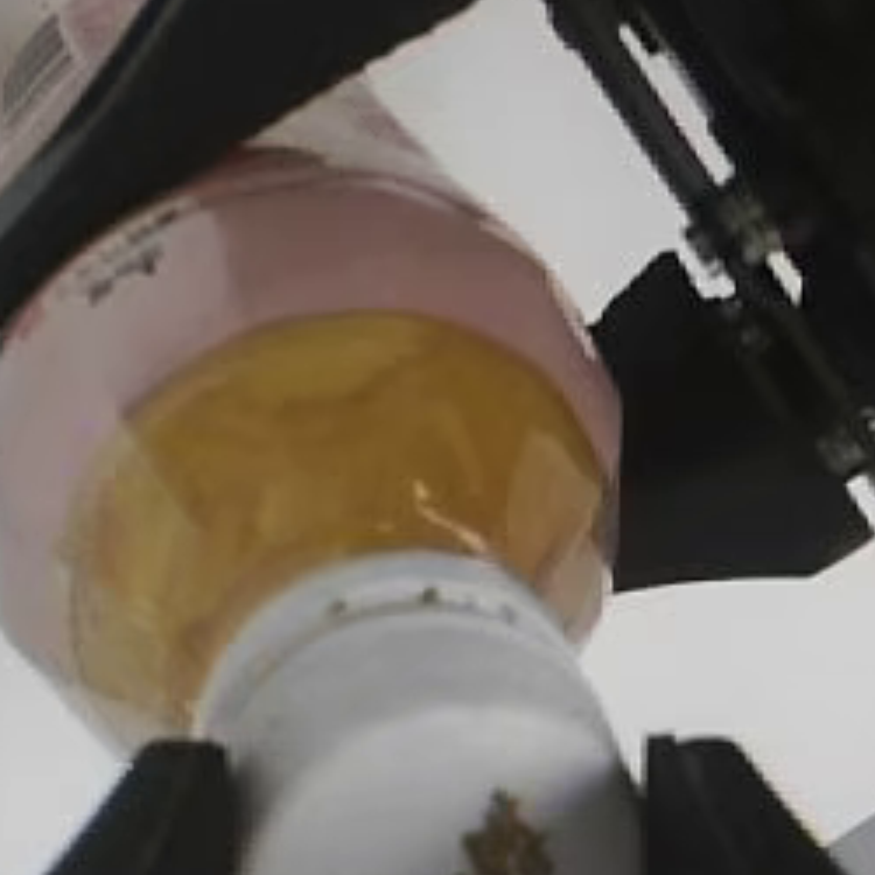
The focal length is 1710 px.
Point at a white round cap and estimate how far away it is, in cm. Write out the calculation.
Pixel: (439, 859)
Endpoints: (248, 833), (623, 766)
Span in the image = sqrt((623 - 248)^2 + (833 - 766)^2) = 381 px
Actual span ≈ 2.5 cm
Distance from the camera = focal length * actual span / span in the image = 1710 * 2.5 / 381 = 11.2 cm
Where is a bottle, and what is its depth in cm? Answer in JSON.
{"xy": [299, 428], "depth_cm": 14.0}
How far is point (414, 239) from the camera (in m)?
0.155
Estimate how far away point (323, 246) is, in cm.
15.2
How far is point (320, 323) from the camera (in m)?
0.145
